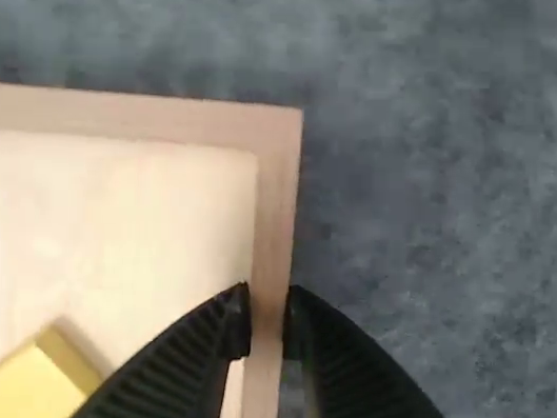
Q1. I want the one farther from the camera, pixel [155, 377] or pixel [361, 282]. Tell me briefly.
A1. Pixel [361, 282] is further away.

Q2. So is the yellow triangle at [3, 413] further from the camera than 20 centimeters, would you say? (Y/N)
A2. N.

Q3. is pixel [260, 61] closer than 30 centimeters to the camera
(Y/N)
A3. Y.

